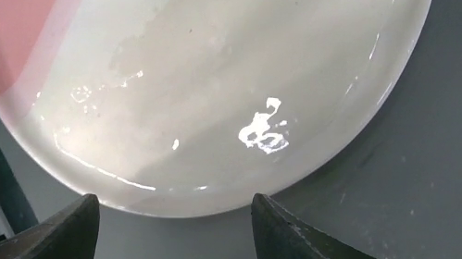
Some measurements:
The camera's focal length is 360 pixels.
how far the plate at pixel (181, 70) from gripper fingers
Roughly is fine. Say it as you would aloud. six centimetres
